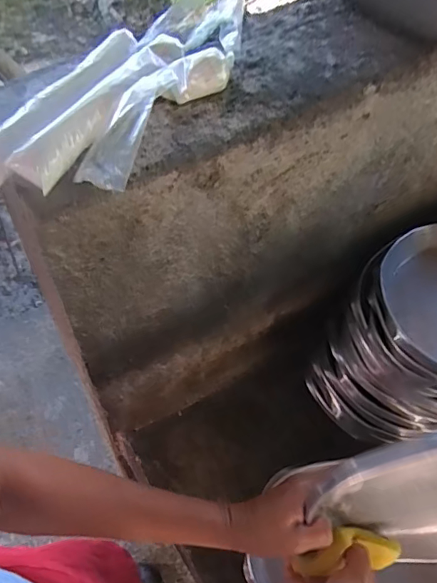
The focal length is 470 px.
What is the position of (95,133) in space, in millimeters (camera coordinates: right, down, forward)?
(-78, -89, 305)

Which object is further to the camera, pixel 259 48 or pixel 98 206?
pixel 259 48

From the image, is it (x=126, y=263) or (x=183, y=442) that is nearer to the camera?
(x=126, y=263)

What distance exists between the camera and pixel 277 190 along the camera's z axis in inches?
15.59

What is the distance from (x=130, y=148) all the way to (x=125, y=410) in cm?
34.2

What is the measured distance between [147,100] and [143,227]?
7.3 cm

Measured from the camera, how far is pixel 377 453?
318 mm

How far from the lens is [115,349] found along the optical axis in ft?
1.41

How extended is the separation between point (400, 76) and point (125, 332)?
27.8cm

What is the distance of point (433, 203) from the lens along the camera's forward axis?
596 mm

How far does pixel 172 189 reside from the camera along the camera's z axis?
32.3 cm

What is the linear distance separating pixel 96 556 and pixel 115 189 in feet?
1.64

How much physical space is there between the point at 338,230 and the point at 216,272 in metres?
0.15

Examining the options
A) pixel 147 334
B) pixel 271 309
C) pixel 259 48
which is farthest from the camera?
pixel 271 309

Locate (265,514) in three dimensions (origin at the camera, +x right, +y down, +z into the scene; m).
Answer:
(0.036, 0.185, 0.363)

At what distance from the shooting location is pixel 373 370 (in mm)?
529

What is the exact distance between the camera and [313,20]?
1.379 feet

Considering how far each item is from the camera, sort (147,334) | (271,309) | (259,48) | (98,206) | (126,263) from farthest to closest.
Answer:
(271,309) > (147,334) > (259,48) > (126,263) > (98,206)

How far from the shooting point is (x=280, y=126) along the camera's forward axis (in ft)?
1.14

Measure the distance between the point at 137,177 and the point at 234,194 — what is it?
86 millimetres

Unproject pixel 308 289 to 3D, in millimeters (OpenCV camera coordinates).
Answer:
(101, 9, 598)

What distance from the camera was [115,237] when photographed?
0.32 m

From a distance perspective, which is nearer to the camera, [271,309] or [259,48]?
[259,48]
